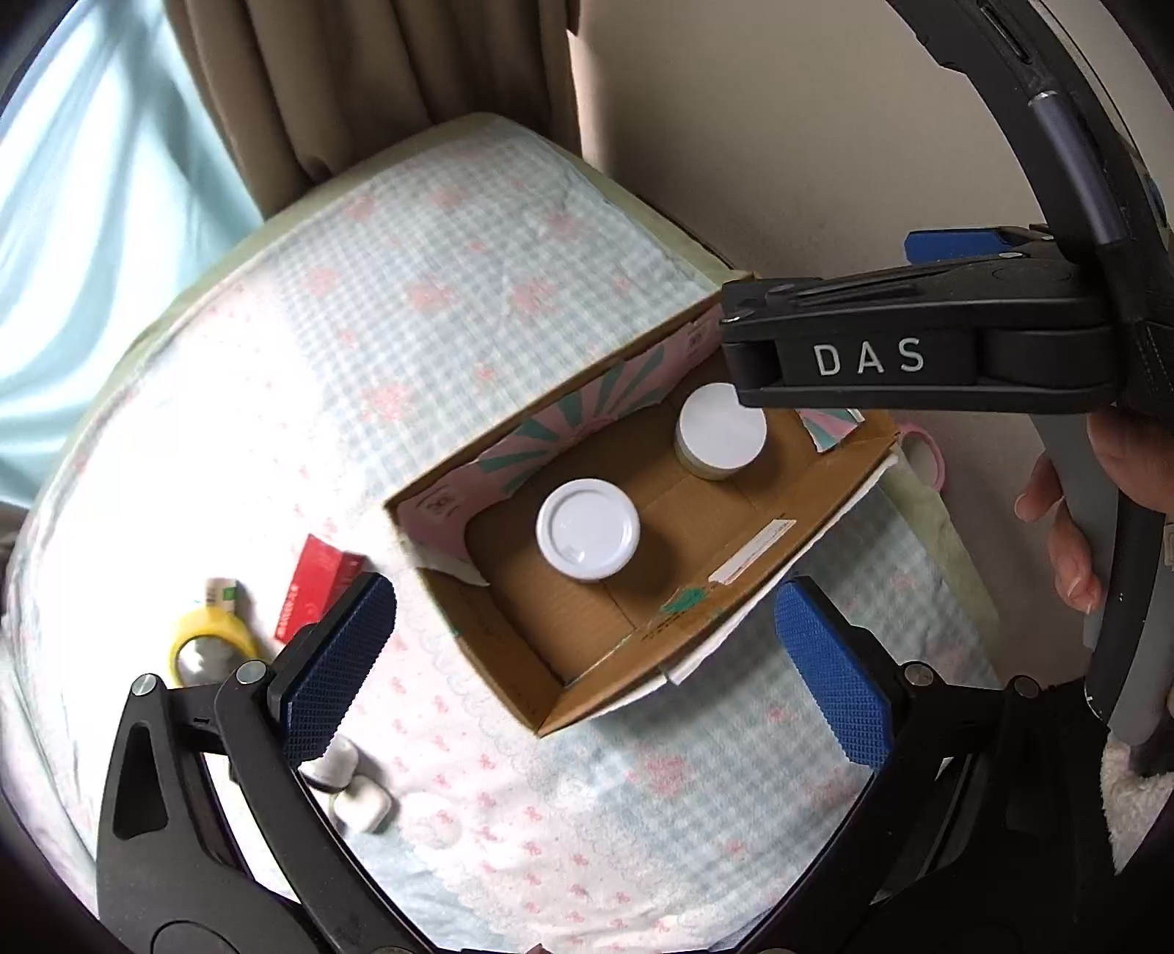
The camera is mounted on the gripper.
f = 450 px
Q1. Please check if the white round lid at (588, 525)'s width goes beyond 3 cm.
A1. yes

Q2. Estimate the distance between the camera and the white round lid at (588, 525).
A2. 30.3 cm

